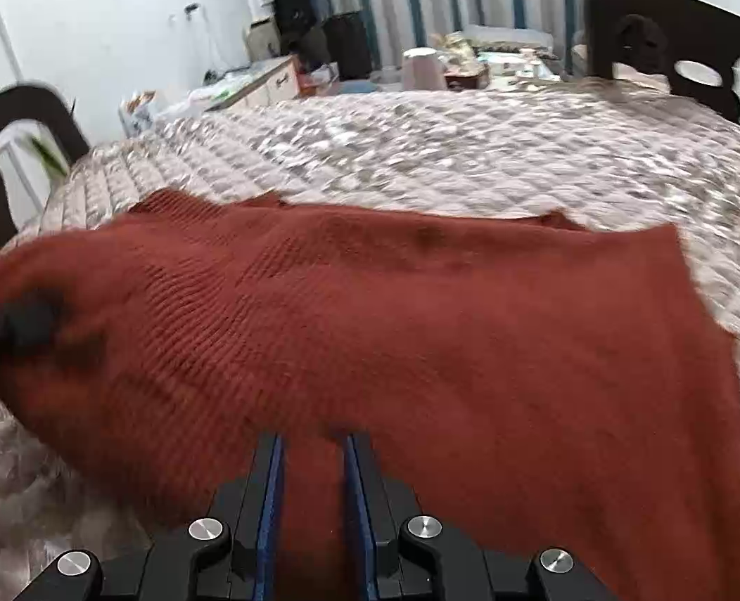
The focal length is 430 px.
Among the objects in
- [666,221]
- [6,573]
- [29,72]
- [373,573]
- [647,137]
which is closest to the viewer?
[373,573]

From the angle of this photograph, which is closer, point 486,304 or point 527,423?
point 527,423

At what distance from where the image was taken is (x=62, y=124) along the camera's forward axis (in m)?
0.44

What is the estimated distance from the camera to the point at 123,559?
0.204 feet

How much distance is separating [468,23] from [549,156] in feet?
12.98

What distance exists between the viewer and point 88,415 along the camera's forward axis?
118 mm

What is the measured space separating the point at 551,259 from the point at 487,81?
1.61m

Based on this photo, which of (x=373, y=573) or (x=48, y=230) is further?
(x=48, y=230)

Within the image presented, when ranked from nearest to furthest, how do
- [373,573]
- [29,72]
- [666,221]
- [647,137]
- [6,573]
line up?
1. [373,573]
2. [6,573]
3. [666,221]
4. [647,137]
5. [29,72]

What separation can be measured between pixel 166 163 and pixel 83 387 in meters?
0.38

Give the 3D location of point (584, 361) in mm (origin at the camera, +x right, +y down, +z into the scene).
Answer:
(75, 19, 135)

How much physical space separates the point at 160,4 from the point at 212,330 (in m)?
2.58

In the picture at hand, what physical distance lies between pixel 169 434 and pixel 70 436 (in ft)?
0.13

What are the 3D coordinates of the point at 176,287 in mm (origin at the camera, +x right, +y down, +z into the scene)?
(-76, -6, 158)

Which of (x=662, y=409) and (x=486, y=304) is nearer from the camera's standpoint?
(x=662, y=409)

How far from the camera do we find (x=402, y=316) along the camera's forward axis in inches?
6.25

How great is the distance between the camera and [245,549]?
0.07 metres

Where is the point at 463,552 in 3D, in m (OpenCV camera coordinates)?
(0.019, 0.046, 0.069)

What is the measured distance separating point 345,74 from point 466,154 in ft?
11.98

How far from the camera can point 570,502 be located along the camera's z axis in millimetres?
103

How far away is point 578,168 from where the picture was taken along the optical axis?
308 millimetres

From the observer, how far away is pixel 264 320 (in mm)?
155

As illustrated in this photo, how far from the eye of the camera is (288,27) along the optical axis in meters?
3.07
